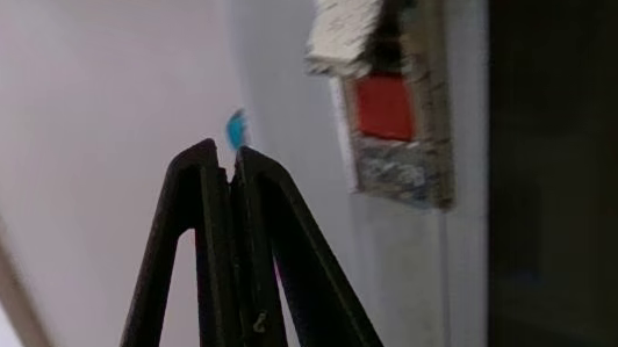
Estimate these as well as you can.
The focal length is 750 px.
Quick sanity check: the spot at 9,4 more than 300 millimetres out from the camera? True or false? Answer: True
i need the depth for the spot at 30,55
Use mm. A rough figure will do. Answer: 644 millimetres
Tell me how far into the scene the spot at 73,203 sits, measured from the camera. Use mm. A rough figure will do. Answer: 763 millimetres
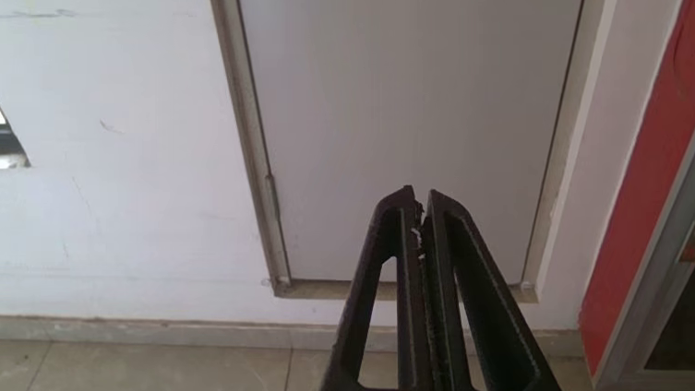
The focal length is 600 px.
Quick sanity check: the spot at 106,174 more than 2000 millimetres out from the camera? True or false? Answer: False
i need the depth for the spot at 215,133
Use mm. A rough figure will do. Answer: 1043 millimetres
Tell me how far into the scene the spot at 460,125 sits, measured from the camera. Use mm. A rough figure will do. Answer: 1020 millimetres
